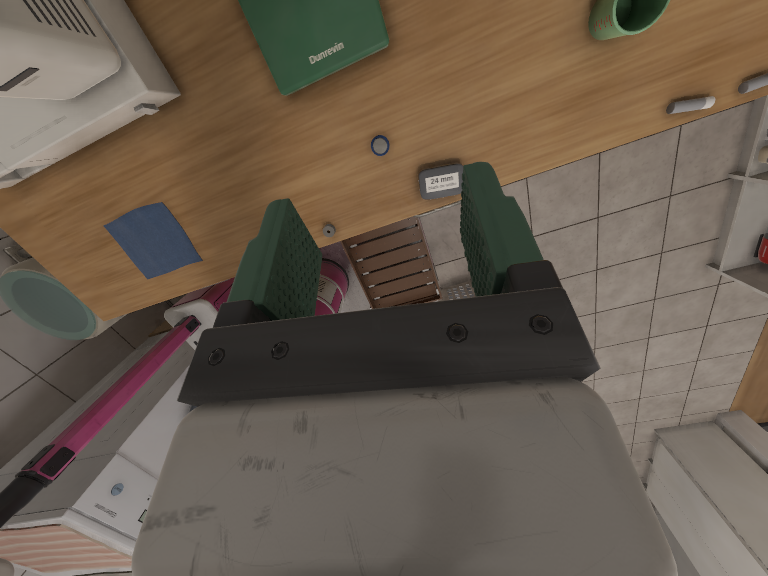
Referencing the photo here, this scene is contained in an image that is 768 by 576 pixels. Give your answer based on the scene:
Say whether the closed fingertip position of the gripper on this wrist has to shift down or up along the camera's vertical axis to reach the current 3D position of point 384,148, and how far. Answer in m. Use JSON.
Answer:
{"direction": "up", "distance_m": 0.178}

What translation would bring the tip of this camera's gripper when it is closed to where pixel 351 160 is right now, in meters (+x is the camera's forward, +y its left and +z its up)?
(0.312, 0.050, 0.168)

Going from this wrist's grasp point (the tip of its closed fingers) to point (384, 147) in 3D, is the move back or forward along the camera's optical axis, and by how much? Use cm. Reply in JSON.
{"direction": "forward", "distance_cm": 29.4}

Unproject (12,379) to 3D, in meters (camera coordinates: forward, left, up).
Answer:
(1.075, 1.432, -0.353)

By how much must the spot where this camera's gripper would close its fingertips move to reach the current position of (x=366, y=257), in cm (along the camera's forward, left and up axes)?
(111.7, 7.7, 10.3)

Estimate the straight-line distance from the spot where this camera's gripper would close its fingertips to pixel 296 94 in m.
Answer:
0.383

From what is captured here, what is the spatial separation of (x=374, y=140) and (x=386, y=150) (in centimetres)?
2.3

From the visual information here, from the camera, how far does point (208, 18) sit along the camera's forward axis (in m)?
0.359

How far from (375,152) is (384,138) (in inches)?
0.93

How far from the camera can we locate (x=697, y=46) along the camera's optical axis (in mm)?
352

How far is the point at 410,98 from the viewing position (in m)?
0.394

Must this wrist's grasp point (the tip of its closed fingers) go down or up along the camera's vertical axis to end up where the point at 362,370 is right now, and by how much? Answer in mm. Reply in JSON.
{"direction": "down", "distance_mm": 51}

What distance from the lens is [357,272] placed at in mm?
1231

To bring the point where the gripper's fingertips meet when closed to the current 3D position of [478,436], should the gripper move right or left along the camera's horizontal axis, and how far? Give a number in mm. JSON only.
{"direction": "right", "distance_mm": 18}

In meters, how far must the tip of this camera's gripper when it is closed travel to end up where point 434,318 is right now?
0.074

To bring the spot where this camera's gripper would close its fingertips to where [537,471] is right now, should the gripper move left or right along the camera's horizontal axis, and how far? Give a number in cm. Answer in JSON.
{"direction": "right", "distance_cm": 2.7}

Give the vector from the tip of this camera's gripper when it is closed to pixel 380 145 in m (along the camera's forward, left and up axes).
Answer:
(0.293, 0.004, 0.182)

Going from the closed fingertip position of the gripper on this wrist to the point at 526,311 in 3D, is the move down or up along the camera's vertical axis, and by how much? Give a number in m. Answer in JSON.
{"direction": "down", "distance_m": 0.038}

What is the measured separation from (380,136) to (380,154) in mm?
24

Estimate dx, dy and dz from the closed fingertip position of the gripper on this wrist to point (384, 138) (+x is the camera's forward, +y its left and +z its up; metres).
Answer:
(0.290, -0.002, 0.191)
